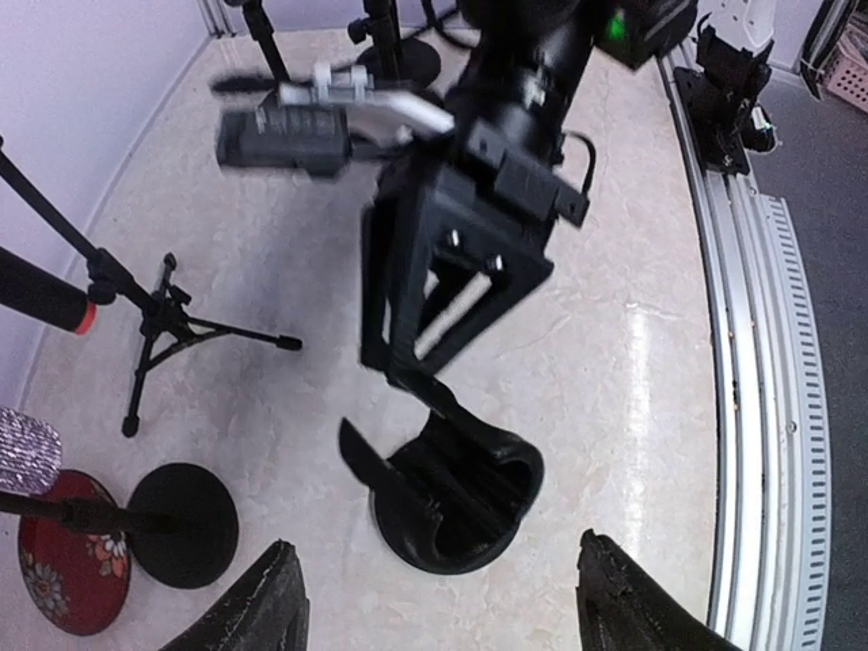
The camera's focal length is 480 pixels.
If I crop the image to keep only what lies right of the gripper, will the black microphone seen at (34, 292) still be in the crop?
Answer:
no
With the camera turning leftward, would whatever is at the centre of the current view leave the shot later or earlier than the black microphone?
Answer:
earlier
